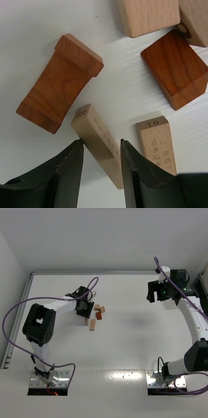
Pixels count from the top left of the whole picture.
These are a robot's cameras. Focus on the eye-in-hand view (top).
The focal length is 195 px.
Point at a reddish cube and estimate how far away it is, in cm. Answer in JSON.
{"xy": [175, 67], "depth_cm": 13.3}
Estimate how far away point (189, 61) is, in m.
0.131
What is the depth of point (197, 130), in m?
0.177
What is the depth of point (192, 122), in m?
0.173
